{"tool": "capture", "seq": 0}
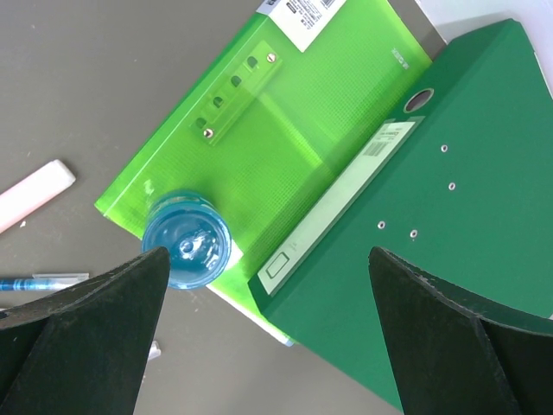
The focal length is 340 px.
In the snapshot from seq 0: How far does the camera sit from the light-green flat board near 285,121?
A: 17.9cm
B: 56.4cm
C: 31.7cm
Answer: C
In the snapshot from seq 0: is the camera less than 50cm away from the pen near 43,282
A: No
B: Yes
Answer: B
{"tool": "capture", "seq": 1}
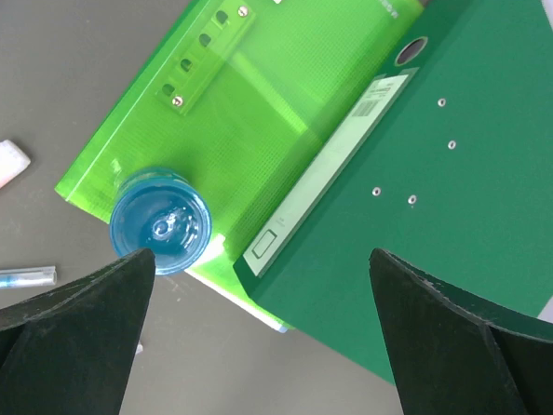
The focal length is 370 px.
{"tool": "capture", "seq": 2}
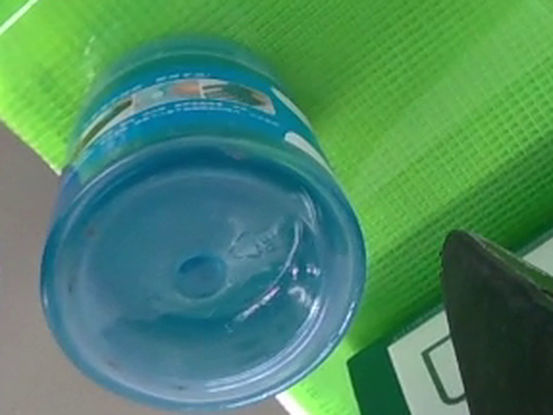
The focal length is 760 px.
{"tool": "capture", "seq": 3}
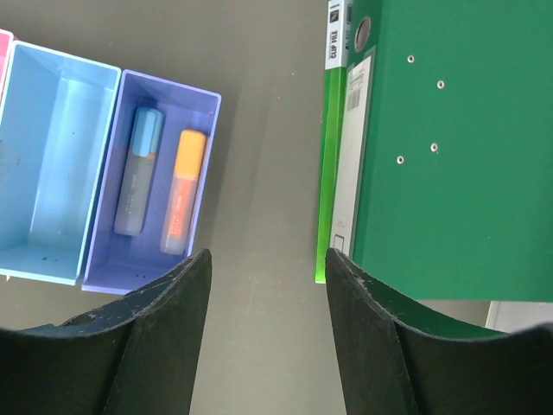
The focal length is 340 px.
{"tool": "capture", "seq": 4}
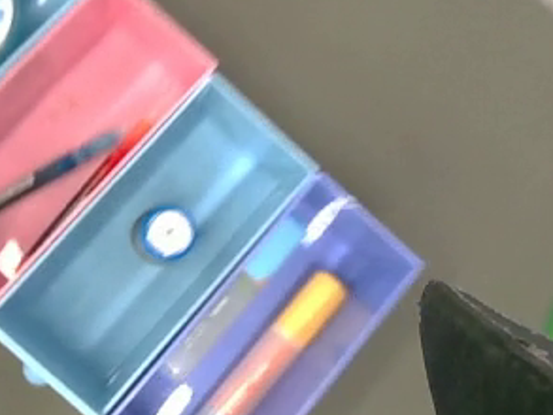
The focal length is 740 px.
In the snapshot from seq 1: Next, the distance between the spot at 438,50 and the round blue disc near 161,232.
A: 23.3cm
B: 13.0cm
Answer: A
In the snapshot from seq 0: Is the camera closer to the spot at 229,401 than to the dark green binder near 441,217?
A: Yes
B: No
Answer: B
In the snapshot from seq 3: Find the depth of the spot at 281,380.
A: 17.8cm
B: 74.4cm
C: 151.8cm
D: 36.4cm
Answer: D
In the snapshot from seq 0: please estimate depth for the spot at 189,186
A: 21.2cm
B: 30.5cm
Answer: B
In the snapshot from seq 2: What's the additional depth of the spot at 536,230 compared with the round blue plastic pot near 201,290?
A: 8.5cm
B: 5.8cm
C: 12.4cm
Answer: A
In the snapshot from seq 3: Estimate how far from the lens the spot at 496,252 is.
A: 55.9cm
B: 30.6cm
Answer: B
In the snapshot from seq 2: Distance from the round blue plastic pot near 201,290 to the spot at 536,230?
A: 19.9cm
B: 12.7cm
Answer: B
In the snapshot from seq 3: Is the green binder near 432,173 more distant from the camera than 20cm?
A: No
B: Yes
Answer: B
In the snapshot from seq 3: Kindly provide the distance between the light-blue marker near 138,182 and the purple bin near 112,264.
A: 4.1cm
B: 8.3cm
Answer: B
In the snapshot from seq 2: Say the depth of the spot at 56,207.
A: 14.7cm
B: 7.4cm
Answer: A
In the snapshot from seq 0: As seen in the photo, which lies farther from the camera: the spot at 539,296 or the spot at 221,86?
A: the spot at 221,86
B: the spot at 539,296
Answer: B
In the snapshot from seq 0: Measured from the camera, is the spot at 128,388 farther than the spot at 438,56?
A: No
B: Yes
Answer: A
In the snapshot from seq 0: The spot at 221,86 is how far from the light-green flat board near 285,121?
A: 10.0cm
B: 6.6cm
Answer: B
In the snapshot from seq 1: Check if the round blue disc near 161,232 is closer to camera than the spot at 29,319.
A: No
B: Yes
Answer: A
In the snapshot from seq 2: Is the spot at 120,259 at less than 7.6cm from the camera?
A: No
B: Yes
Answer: A
